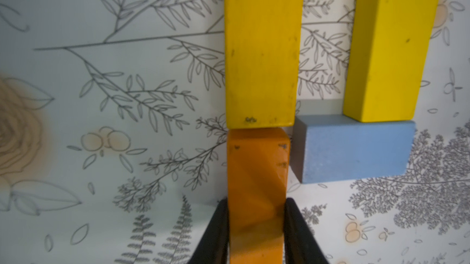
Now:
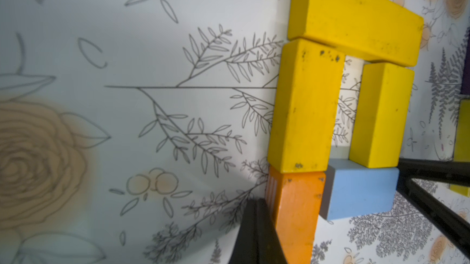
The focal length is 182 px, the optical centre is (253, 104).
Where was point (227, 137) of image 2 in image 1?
[173, 94]
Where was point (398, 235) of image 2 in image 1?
[430, 205]
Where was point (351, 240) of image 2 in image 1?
[355, 206]
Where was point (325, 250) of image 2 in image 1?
[318, 214]
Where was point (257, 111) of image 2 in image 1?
[204, 62]
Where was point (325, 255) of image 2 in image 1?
[319, 219]
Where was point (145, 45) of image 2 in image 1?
[59, 1]
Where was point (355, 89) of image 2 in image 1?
[347, 20]
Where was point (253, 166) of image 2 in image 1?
[210, 124]
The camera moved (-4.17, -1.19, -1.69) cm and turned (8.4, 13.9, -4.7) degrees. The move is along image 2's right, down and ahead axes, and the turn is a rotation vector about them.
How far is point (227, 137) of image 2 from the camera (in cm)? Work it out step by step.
In image 1: (173, 94)
Lens distortion: small
Without the rotation = (173, 94) rotated by (-8.4, -13.9, 4.7) degrees = (113, 112)
Shift in x = 113 - 227 = -114 px
Pixels from centre = 113 - 253 = -140 px
Depth = (focal length * move right - pixels from centre * move ahead) / shift = (182 * (-4.17) - (-140) * (-1.69)) / (-114) = (-758.94 - 236.6) / (-114) = -995.54 / (-114) = 8.7 cm
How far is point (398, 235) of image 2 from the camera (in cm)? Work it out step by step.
In image 1: (430, 205)
Lens distortion: small, but non-square pixels can throw off triangulation
Depth by eye ~ 16.0 cm
